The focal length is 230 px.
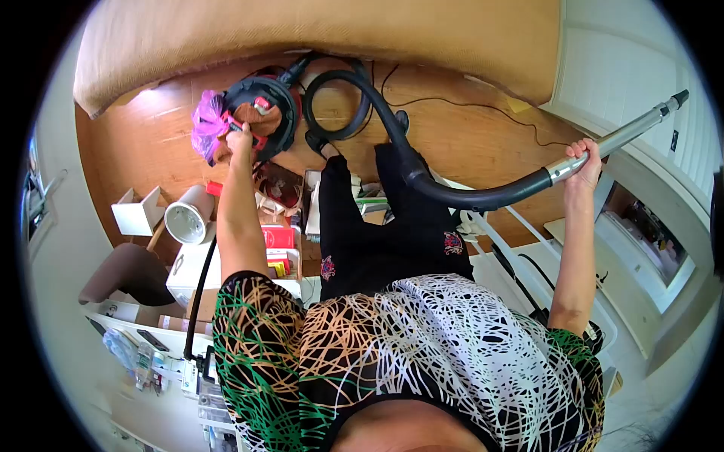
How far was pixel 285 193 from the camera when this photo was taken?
96.8 centimetres

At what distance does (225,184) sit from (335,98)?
79.6cm

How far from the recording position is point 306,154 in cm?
115.3

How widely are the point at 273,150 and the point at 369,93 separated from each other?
38.0 cm

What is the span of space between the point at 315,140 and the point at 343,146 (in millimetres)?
178

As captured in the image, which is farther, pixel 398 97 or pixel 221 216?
pixel 398 97

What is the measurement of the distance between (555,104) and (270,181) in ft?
5.999

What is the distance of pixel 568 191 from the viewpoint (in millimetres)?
298

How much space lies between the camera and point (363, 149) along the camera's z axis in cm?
118.5

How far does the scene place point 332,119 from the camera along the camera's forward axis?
1.003m

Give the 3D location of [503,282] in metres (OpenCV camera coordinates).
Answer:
(0.842, 0.391, 1.331)

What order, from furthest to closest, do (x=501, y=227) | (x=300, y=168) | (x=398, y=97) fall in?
1. (x=501, y=227)
2. (x=300, y=168)
3. (x=398, y=97)

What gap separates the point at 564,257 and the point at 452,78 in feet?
3.604

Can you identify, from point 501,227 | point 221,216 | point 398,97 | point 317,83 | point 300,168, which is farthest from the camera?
point 501,227

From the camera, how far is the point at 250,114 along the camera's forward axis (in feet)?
1.636

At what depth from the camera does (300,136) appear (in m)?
1.073

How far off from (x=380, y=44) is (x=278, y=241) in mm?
961

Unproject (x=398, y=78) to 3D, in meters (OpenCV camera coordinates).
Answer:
(0.110, -0.714, 0.972)

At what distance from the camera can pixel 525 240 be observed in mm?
1972

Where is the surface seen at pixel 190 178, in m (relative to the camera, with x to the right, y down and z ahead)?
(-1.033, -0.250, 0.952)

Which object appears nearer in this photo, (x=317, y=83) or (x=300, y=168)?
(x=317, y=83)

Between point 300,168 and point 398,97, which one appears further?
point 300,168

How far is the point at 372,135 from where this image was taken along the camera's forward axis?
1107 mm
